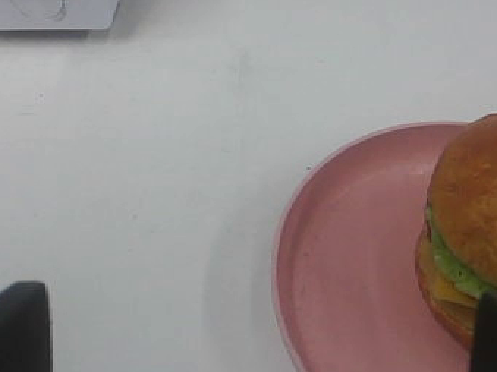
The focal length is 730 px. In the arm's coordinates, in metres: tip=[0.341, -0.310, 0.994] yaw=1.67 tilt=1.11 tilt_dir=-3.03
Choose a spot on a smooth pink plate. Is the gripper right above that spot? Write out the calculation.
Smooth pink plate: at (349, 308)
Spot straight below the gripper: below the picture
Offset right in the picture ≈ 0.045 m
Offset up in the picture ≈ 0.138 m
Picture right, in the arm's axes = (cos(yaw), sin(yaw)) = (cos(1.67), sin(1.67)) = (-0.099, 0.995)
Picture up, in the arm's axes = (-sin(yaw), cos(yaw)) = (-0.995, -0.099)
Move = offset right * picture right + offset up * picture up = 0.045 * (-0.099, 0.995) + 0.138 * (-0.995, -0.099) = (-0.142, 0.031) m
Target = tip + move = (0.341, -0.310) + (-0.142, 0.031) = (0.199, -0.279) m
Distance to move = sqrt((-0.142)^2 + 0.031^2) = 0.145 m
Lined up (within 0.02 m)? 0.145 >= 0.02, so no
